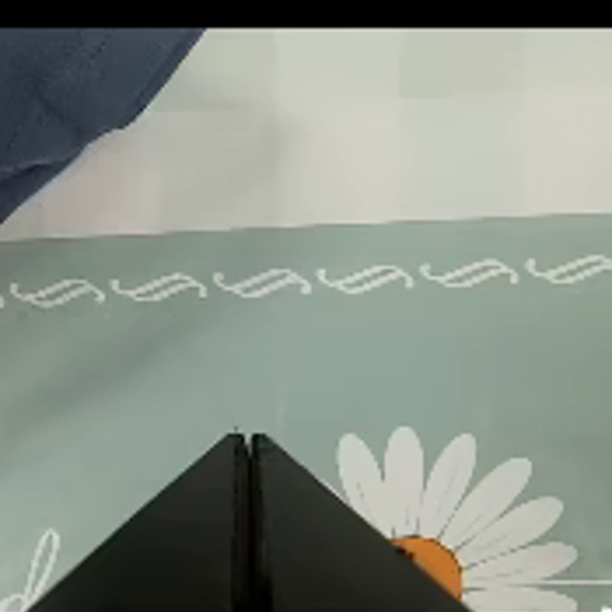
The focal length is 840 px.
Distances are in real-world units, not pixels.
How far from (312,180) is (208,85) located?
0.148ft

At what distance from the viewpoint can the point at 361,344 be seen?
0.946 ft

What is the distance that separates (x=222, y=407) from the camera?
29.1 cm

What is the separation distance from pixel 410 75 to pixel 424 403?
0.110 meters

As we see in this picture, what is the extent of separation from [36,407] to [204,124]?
114 millimetres

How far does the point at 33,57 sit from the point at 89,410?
4.66 inches

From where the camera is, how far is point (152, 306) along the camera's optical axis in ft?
0.930

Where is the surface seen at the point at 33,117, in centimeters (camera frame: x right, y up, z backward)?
(-8.6, 6.0, -26.2)

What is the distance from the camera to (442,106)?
27.3 cm

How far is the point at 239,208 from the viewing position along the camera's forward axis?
27.8 centimetres

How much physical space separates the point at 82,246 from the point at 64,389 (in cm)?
5.1

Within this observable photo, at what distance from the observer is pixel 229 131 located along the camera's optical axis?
0.894 ft

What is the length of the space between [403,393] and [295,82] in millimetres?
110

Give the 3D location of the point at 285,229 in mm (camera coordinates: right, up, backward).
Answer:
(-7, 25, -280)

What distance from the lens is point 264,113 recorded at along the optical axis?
272mm

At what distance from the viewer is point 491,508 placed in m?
0.301

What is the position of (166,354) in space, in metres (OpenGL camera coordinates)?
(-0.048, -0.017, -0.287)

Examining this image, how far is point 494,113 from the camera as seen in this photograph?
274 mm
